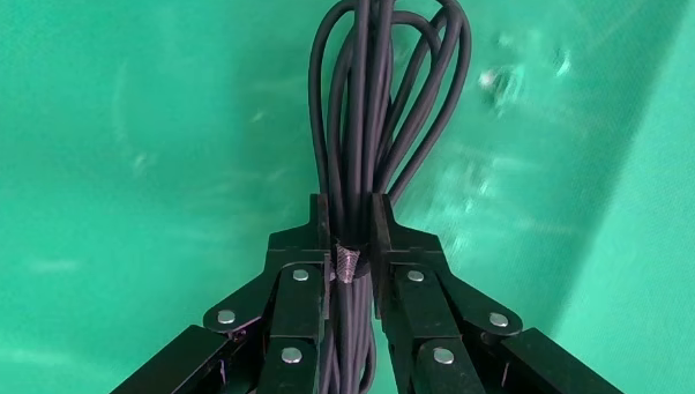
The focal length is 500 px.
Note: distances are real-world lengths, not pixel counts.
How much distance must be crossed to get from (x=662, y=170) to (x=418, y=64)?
0.096 metres

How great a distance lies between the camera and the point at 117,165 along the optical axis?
0.184m

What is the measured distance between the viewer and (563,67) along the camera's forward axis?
0.583 ft

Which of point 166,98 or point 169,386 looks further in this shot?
point 166,98

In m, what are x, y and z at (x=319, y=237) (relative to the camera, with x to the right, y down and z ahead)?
(-0.008, 0.011, 0.142)

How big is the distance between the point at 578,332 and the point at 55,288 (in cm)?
20.4

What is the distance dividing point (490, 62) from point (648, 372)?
13.3 cm

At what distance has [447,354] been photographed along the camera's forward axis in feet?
0.307

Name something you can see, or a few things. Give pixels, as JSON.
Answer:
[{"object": "data cable", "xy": [375, 93]}]

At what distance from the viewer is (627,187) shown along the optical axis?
0.606 feet

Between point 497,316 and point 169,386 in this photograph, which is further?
point 497,316

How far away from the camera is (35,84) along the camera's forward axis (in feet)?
0.589

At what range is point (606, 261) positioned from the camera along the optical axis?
189 mm

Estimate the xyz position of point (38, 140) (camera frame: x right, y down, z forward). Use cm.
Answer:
(-11.6, -2.1, 18.3)

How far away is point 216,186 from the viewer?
0.185 meters

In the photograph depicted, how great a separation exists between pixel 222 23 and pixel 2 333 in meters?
0.152

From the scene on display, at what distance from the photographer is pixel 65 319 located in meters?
0.195

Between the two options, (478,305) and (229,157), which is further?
(229,157)
